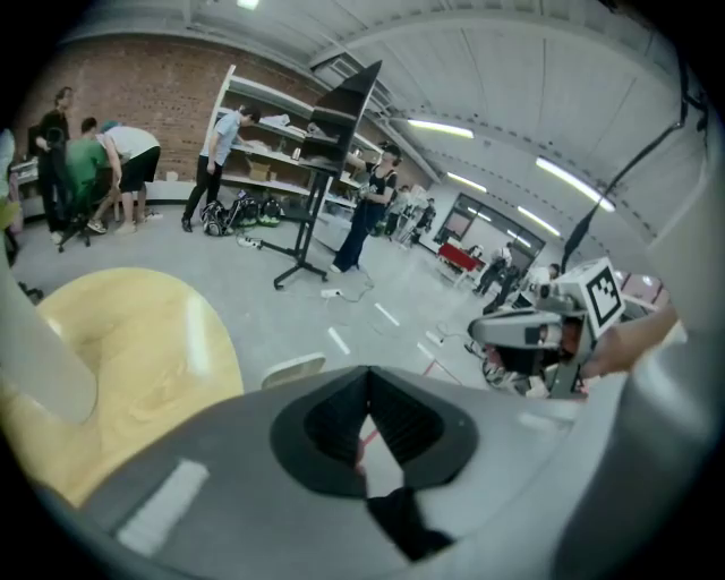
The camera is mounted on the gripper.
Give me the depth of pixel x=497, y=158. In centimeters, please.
248.6 cm.
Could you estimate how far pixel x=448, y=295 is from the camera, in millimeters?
3088 mm.
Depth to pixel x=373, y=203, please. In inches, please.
72.1 in.
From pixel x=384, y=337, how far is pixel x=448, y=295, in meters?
2.159 m.
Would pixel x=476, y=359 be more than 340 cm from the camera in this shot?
No.
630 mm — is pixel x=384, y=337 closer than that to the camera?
No.
